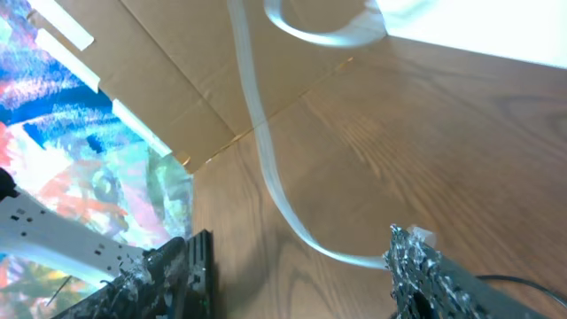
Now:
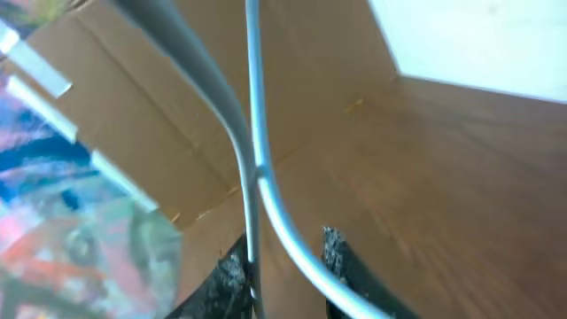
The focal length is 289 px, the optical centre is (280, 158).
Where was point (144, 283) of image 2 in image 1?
[160, 218]
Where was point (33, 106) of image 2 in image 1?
[61, 58]
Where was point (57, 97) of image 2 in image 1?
[81, 49]
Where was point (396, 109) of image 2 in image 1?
[381, 65]
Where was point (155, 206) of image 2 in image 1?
[168, 151]
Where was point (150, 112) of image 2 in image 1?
[163, 65]
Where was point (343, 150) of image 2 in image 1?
[333, 100]
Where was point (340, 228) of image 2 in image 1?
[325, 161]
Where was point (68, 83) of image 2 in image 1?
[91, 37]
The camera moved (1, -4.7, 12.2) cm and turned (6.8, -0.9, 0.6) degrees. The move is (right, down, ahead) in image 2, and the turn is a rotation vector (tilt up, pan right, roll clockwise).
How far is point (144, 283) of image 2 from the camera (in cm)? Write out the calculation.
In image 1: (160, 218)
Lens distortion: small
Without the rotation = (160, 218) rotated by (-6.8, 0.9, -0.6) degrees = (162, 256)
Disparity in y = 256 − 283 = -27 px
Pixels from centre = 256 − 158 = 98 px
Depth = (focal length × move down − pixels from centre × move ahead) / disparity = (289 × (-4.7) − 98 × 12.2) / (-27) = (-1358.3 − 1195.6) / (-27) = -2553.9 / (-27) = 94.6 cm
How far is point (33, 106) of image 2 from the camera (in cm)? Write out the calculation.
In image 1: (61, 58)
Lens distortion: small
Without the rotation = (61, 58) rotated by (-6.8, 0.9, -0.6) degrees = (74, 98)
Disparity in x = 74 − 33 = 41 px
Pixels from centre = 74 − 280 = -206 px
Depth = (focal length × move right − pixels from centre × move ahead) / disparity = (289 × 1 − (-206) × 12.2) / 41 = (289 − (-2513.2)) / 41 = 2802.2 / 41 = 68.3 cm
